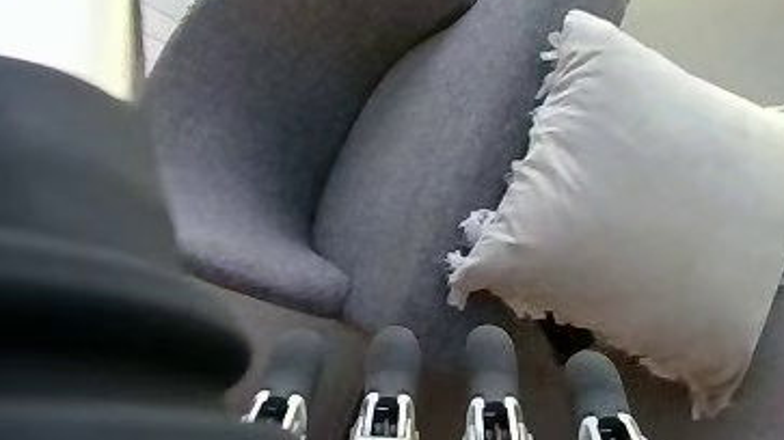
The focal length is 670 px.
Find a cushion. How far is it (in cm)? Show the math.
Pixel: (661, 218)
Edge pixels: (589, 331), (701, 78)
Apparent span = √((701 - 589)² + (331 - 78)²) = 277 px
Real span ≈ 33.3 cm
Depth = focal length × real span / apparent span = 670 × 33.3 / 277 = 80.5 cm
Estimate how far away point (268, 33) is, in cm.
129.1
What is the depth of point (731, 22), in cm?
111.4
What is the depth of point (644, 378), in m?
0.924
